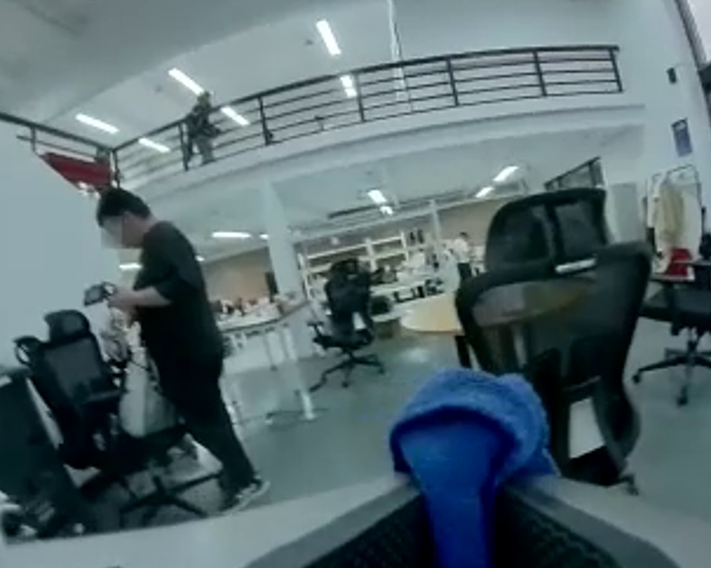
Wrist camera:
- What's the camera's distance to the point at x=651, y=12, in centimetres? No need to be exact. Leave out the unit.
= 292
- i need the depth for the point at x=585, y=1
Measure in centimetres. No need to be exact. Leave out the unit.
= 394
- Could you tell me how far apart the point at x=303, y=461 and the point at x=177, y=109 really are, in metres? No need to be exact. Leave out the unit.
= 6.55
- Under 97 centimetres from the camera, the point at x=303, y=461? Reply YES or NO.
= NO
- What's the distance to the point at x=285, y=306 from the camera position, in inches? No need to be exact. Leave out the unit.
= 161
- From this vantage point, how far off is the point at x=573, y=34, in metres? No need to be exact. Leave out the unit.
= 4.04
